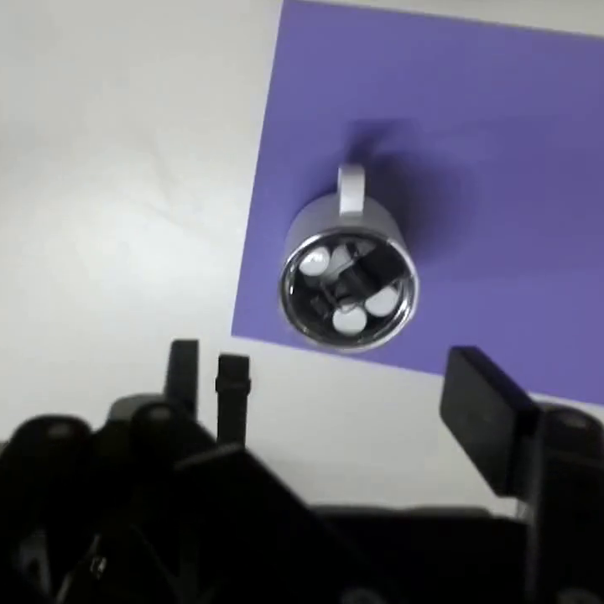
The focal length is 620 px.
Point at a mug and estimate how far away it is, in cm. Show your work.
Location: (349, 275)
Edge pixels: (281, 305), (399, 231)
Size in pixels = √((399 − 281)² + (305 − 231)²) = 139 px
Physical size ≈ 8.6 cm
Depth = focal length × physical size / size in pixels = 620 × 8.6 / 139 = 38.4 cm
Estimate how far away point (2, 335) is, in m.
0.560
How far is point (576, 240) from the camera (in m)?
0.447
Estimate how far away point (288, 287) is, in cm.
39.3
